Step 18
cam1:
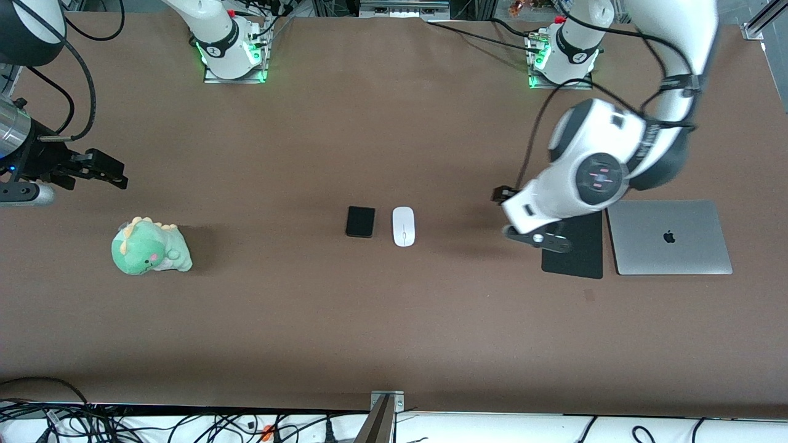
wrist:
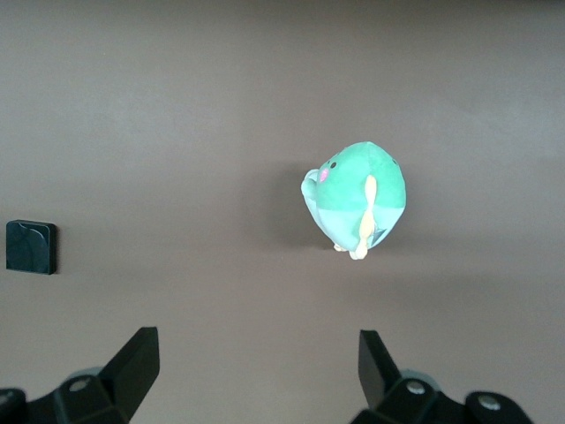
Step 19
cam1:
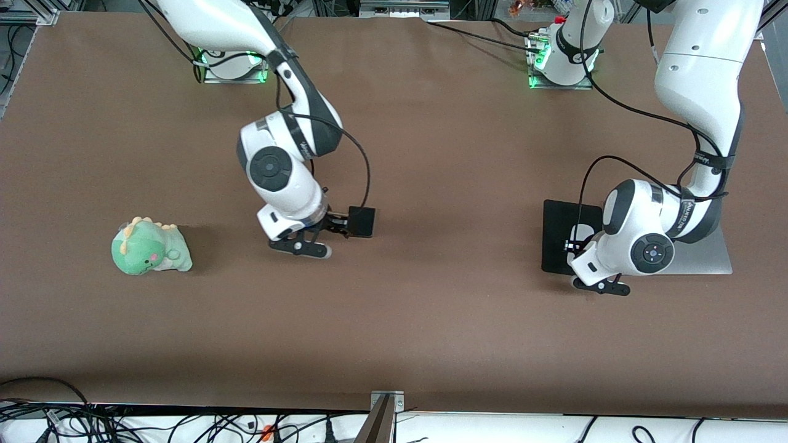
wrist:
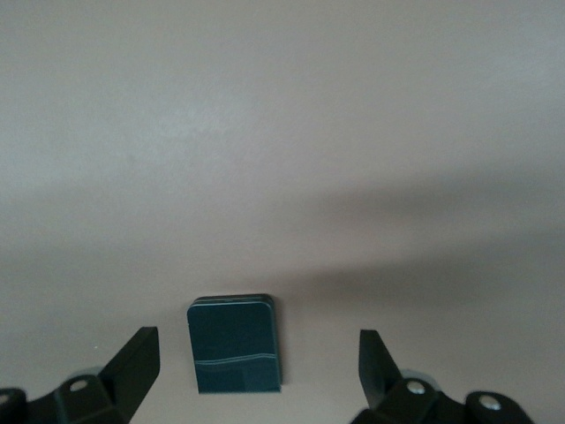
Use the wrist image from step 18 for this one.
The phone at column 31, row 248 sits 21.8 inches from the camera.
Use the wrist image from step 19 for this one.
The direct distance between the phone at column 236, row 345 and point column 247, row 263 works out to 2.7 inches.
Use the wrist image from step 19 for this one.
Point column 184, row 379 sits 12.1 inches from the camera.
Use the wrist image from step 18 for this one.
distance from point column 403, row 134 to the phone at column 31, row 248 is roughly 24.6 inches
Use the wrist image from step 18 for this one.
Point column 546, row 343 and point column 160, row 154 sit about 27.8 inches from each other.
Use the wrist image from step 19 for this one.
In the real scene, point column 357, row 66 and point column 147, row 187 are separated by 7.6 inches, point to point.
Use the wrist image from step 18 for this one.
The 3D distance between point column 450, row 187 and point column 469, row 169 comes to 1.6 inches.
